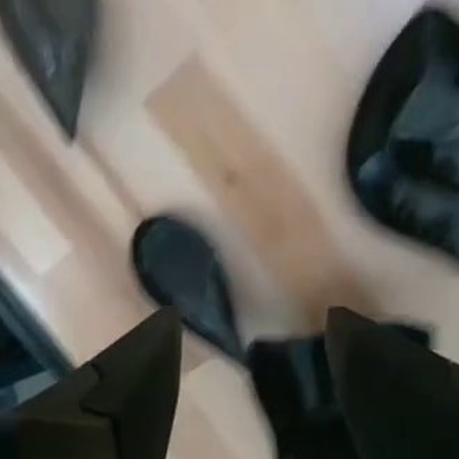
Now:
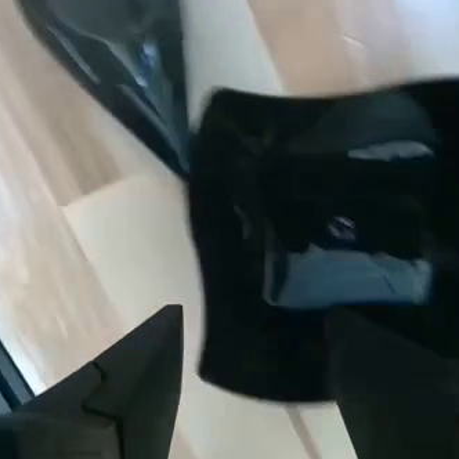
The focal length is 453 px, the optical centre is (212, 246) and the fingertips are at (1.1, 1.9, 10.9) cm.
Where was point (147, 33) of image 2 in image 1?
[208, 280]
